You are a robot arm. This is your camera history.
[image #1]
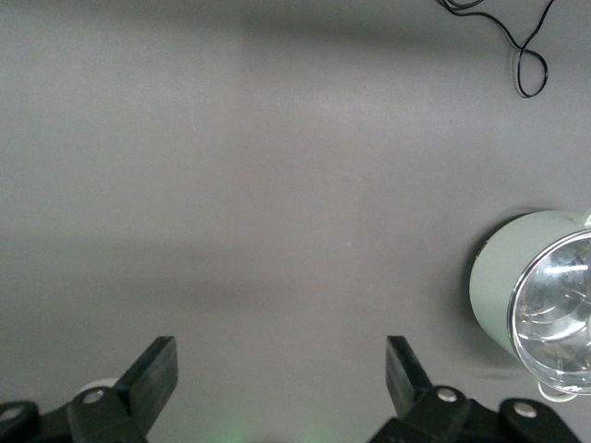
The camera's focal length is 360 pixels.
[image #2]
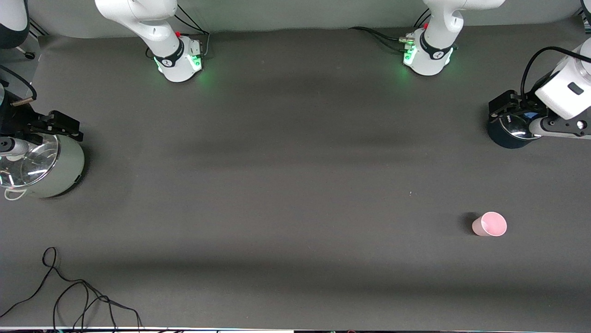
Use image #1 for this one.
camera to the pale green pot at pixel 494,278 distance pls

54.0 cm

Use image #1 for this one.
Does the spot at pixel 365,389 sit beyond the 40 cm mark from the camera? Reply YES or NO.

YES

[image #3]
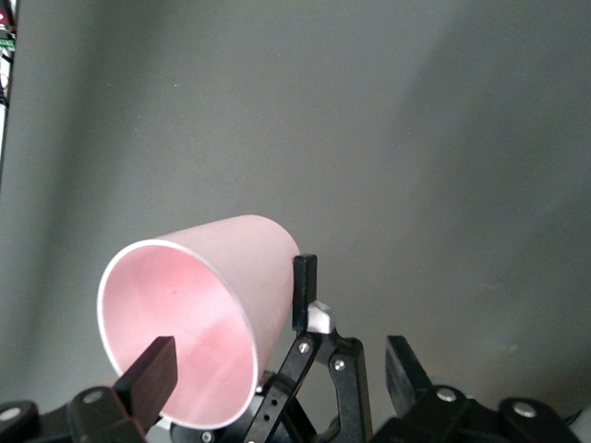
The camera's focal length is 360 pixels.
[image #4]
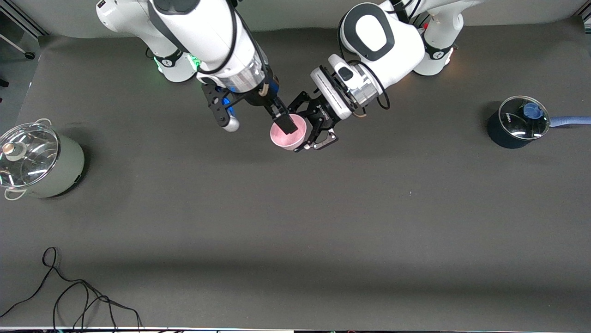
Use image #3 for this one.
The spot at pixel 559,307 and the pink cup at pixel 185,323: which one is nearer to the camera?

The pink cup at pixel 185,323

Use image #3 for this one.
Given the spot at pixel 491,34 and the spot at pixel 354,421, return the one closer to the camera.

The spot at pixel 354,421

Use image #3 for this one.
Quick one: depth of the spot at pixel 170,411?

17.5 cm

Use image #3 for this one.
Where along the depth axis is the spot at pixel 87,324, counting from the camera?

73.8 cm

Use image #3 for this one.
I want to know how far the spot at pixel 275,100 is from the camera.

52.1 cm

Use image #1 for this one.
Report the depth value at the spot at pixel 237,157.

57.0 cm

